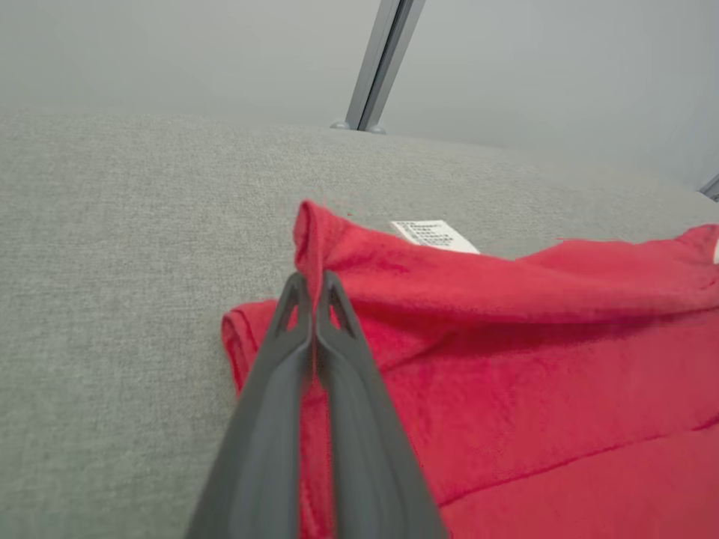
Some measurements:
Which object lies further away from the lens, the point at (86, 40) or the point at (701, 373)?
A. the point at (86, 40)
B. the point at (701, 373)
A
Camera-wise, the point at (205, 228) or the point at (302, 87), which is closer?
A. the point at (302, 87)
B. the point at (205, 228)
B
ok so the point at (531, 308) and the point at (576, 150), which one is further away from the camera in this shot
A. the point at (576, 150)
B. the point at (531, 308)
A
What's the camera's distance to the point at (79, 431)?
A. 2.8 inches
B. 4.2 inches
B
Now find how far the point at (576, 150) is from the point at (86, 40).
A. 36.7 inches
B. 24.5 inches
A
